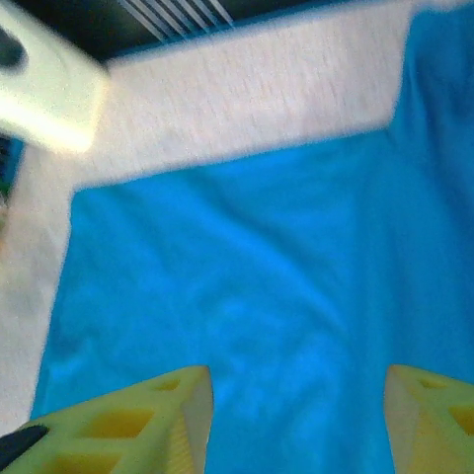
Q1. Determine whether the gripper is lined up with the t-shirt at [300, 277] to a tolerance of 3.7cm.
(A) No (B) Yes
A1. A

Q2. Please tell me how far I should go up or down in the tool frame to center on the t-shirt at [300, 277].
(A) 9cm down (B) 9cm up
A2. A

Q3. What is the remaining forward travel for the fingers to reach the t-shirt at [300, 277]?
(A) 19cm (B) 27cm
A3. A

